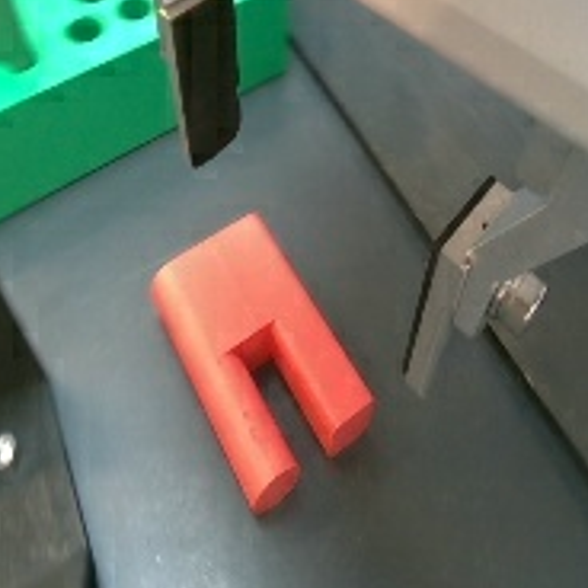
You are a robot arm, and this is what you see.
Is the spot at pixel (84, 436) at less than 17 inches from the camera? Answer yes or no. yes
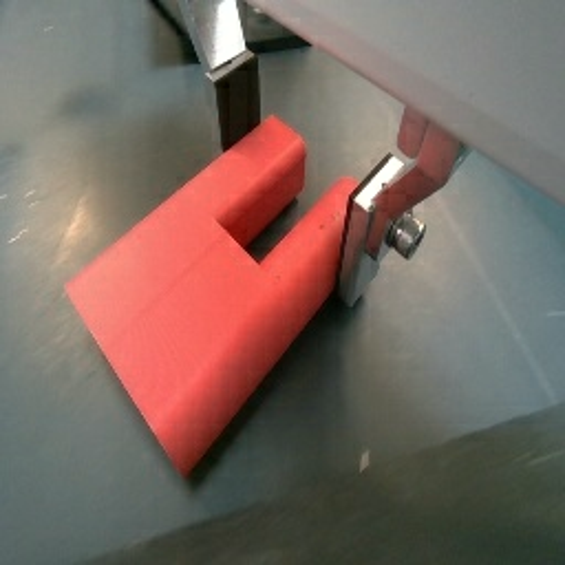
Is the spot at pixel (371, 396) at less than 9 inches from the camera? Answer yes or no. yes
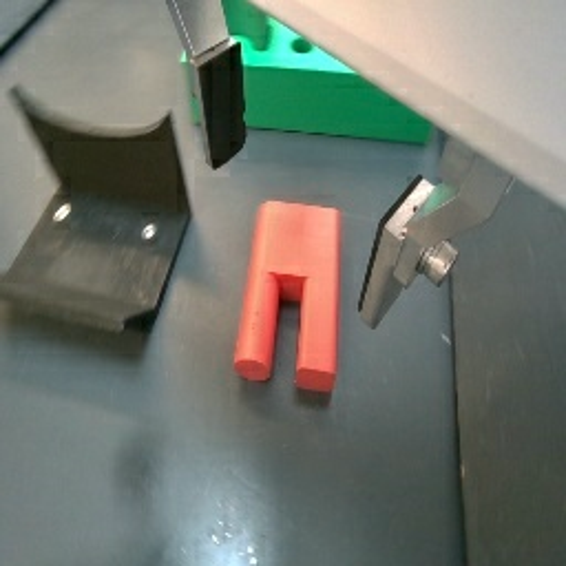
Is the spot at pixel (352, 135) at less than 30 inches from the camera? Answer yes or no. yes
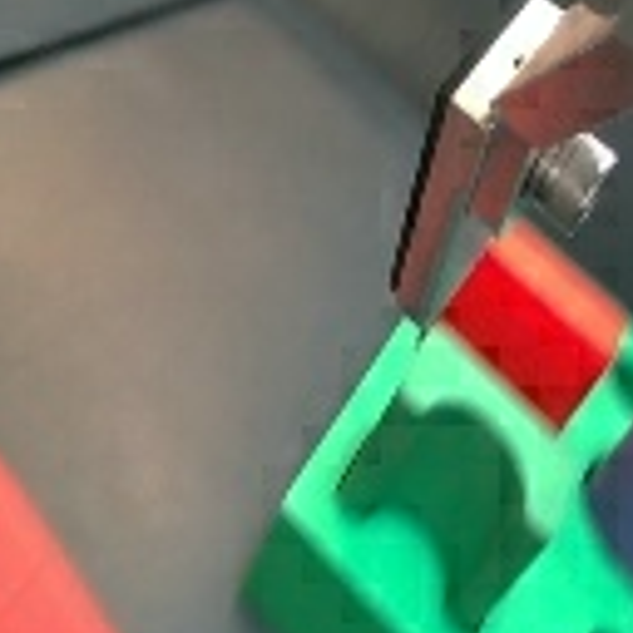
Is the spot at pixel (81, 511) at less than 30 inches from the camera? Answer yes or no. yes
